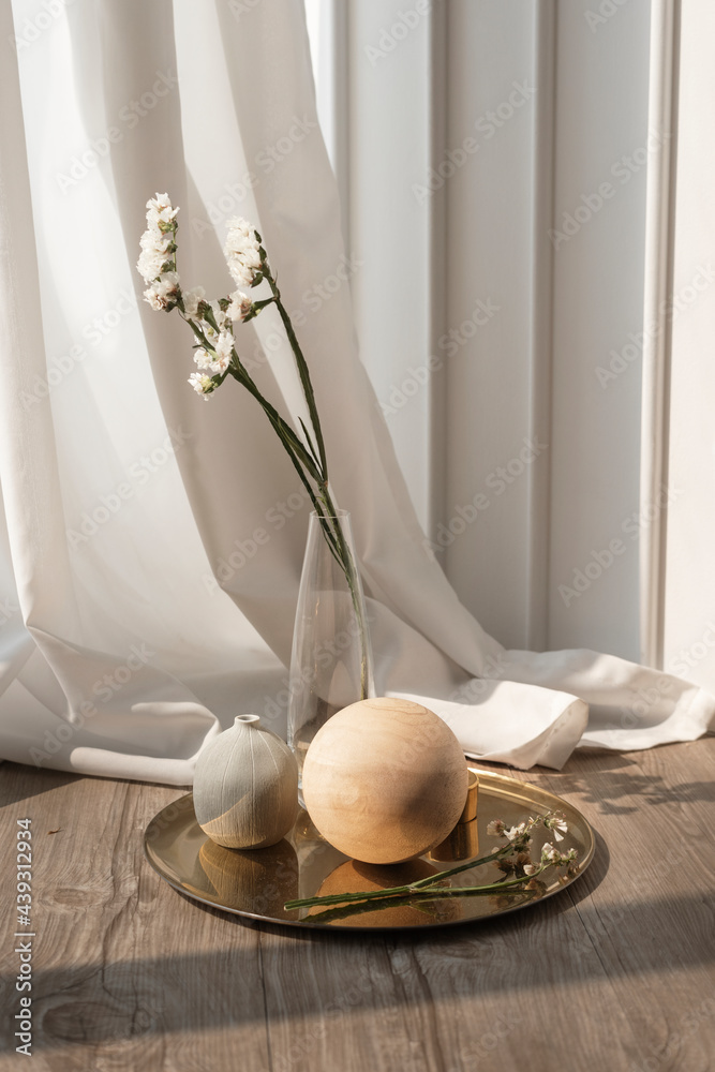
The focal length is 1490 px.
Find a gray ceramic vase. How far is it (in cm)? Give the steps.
Location: (246, 787)
Endpoints: (244, 848), (248, 715)
Size in the image = √((248 - 244)² + (848 - 715)²) = 133 px
Physical size ≈ 8.8 cm
Distance = focal length × physical size / size in the image = 1490 × 8.8 / 133 = 98.6 cm
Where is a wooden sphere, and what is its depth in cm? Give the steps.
Location: (385, 780)
Endpoints: (353, 855), (417, 703)
Size in the image = √((417 - 353)² + (855 - 703)²) = 165 px
Physical size ≈ 10.5 cm
Distance = focal length × physical size / size in the image = 1490 × 10.5 / 165 = 94.8 cm
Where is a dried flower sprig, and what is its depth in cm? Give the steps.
Location: (231, 365)
Endpoints: (158, 193), (363, 695)
Size in the image = √((363 - 158)² + (695 - 193)²) = 542 px
Physical size ≈ 37.1 cm
Distance = focal length × physical size / size in the image = 1490 × 37.1 / 542 = 102.0 cm
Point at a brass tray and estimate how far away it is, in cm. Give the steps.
Location: (340, 874)
Endpoints: (160, 874), (591, 854)
Size in the image = √((591 - 160)² + (874 - 854)²) = 431 px
Physical size ≈ 28.3 cm
Distance = focal length × physical size / size in the image = 1490 × 28.3 / 431 = 97.8 cm
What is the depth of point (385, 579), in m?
1.345
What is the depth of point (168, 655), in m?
1.336
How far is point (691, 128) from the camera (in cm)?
128.7
